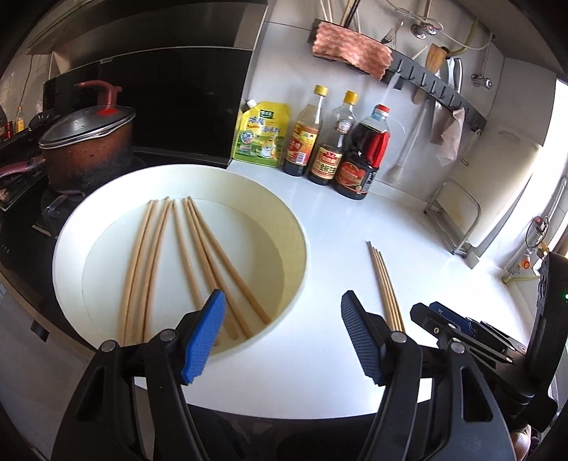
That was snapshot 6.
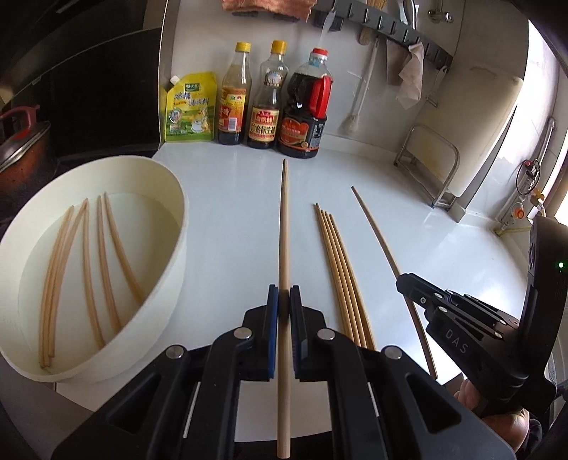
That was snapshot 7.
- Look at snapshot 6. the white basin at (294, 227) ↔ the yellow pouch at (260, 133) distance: 376 mm
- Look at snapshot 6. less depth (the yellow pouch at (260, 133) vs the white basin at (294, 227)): The white basin
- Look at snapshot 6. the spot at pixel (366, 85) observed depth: 441 mm
